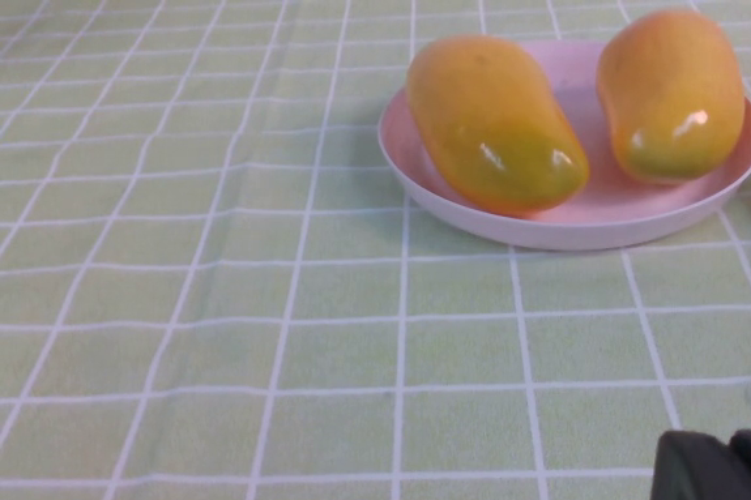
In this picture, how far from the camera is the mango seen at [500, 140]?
About 33.5 cm
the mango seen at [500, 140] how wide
About 6.1 cm
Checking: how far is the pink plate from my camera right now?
About 36.7 cm
